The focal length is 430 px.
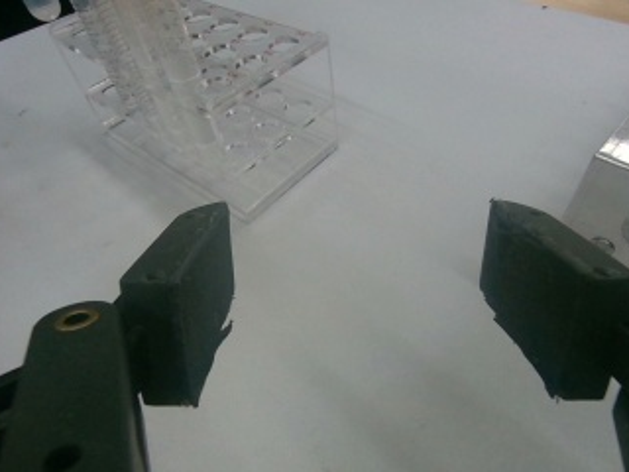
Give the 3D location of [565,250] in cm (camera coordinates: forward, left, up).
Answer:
(7.5, -4.5, -0.3)

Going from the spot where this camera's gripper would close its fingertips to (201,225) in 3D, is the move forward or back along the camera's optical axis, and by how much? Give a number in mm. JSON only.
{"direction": "back", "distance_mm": 22}

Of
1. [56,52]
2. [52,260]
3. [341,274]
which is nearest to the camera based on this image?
[341,274]

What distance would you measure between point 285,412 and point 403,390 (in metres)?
0.048

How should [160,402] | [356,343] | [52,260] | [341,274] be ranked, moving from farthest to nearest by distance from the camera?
[52,260]
[341,274]
[356,343]
[160,402]

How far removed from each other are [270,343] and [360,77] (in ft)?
0.719

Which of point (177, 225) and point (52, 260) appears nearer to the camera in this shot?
point (177, 225)

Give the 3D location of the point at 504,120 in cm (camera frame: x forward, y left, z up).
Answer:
(27.2, -12.3, 7.4)

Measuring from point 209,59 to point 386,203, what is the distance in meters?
0.119

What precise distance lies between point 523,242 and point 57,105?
371mm

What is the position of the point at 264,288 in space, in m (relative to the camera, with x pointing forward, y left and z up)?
(0.210, 0.024, -0.025)

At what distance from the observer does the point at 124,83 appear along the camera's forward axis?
0.243 meters

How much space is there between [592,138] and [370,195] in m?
0.142

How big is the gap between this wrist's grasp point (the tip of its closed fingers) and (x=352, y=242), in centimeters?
11.0

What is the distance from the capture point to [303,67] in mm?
340

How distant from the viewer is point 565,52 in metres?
0.315

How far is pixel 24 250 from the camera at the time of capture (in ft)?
0.800

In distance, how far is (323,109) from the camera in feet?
0.807

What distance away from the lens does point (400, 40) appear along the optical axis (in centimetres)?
35.3

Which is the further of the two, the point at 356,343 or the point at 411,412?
the point at 356,343

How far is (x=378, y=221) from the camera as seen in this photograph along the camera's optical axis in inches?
9.01

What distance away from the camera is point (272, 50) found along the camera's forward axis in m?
0.218

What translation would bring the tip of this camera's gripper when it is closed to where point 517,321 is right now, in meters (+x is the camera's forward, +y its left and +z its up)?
(-0.025, -0.030, -0.011)

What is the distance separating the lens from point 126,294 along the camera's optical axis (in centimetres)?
7.1

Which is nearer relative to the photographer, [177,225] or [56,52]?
[177,225]

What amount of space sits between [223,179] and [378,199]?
9.0 cm

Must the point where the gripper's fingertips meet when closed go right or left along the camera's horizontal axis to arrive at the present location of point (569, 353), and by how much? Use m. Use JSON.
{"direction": "right", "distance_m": 0.032}
